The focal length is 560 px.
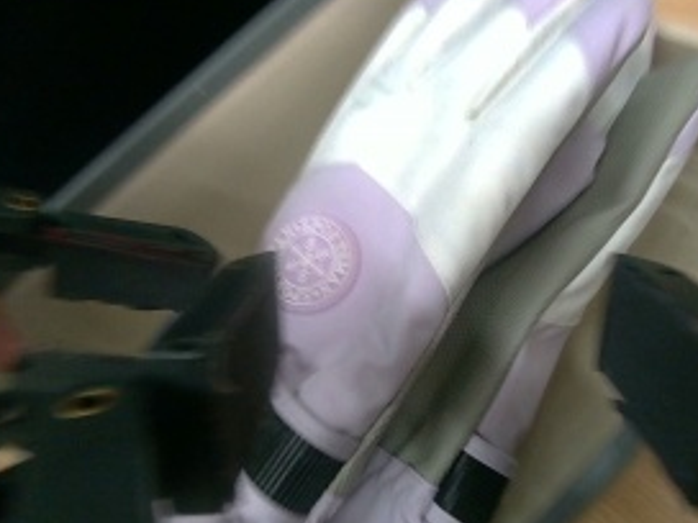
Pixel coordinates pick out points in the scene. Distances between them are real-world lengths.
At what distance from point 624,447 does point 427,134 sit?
0.374 ft

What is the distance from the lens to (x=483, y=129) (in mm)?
145

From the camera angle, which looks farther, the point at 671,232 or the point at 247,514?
the point at 671,232

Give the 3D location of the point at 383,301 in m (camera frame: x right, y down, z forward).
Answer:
(0.009, 0.010, 0.144)

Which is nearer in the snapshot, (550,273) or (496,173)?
(496,173)

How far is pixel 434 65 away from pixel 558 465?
132 mm

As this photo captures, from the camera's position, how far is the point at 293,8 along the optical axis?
220 millimetres

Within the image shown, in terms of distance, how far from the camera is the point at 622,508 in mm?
163

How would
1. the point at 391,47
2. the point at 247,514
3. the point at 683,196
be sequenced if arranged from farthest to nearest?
1. the point at 683,196
2. the point at 391,47
3. the point at 247,514

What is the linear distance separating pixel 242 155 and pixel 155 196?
39 millimetres

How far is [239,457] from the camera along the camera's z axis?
0.077 metres

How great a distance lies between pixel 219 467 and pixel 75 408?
0.060 ft

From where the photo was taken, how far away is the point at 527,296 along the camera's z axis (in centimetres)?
16.3

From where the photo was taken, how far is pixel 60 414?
0.209 feet

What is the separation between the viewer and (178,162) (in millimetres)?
222

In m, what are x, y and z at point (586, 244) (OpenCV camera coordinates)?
(0.071, -0.005, 0.162)

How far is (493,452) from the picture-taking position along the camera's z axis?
0.162m

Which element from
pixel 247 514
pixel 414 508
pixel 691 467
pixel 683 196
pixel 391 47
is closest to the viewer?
pixel 691 467

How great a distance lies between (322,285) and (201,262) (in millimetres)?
35

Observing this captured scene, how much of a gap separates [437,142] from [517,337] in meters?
0.061

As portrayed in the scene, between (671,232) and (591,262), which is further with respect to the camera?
(671,232)

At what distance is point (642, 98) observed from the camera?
0.172m

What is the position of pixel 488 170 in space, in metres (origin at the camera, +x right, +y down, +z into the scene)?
(0.036, -0.023, 0.139)
